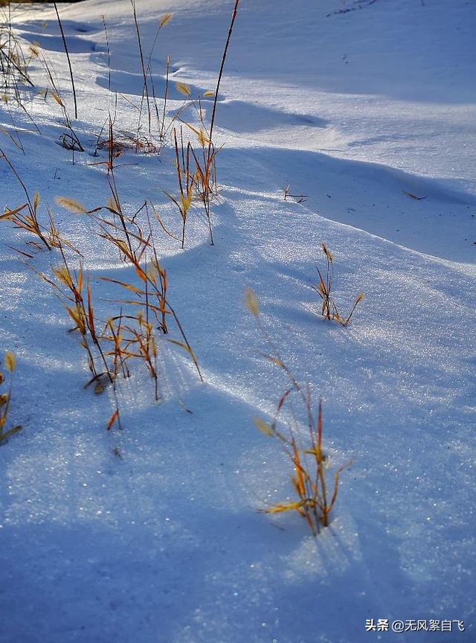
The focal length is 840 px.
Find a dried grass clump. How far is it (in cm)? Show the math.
Location: (300, 446)
Edge pixels: (249, 290), (318, 531)
Apparent size = sqrt((318 - 249)^2 + (531 - 290)^2) = 251 px
Real size ≈ 29.0 cm
Distance from the camera = focal length * real size / apparent size = 840 * 29.0 / 251 = 97.1 cm
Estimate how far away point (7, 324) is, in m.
1.17
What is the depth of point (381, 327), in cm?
128.6
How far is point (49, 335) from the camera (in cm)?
116.9
